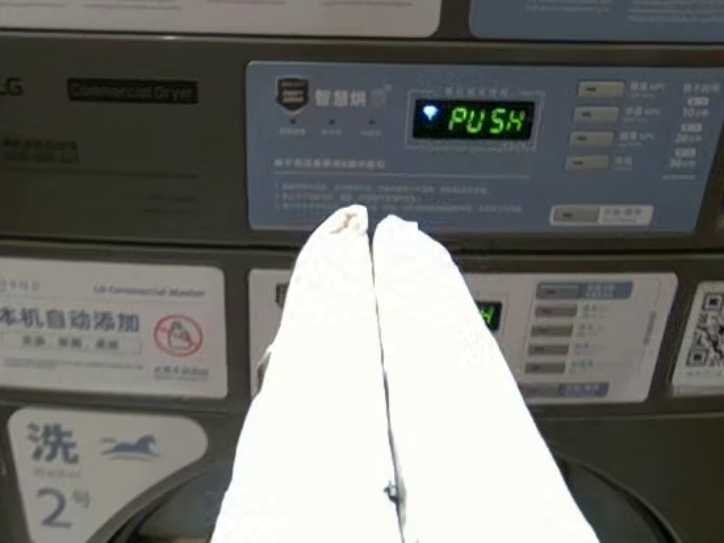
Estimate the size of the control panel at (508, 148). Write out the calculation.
Physical size ≈ 27.6 cm
Edges: (247, 145), (714, 152)
Apparent size = √((714 − 247)² + (152 − 145)²) = 467 px
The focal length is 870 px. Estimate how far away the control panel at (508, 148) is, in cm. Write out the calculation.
Distance = focal length × physical size / apparent size = 870 × 27.6 / 467 = 51.4 cm
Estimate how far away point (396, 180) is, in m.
0.515
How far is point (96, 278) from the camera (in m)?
0.559
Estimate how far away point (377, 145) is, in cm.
50.5
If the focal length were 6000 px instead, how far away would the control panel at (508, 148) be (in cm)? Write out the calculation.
Distance = focal length × physical size / apparent size = 6000 × 27.6 / 467 = 354.6 cm
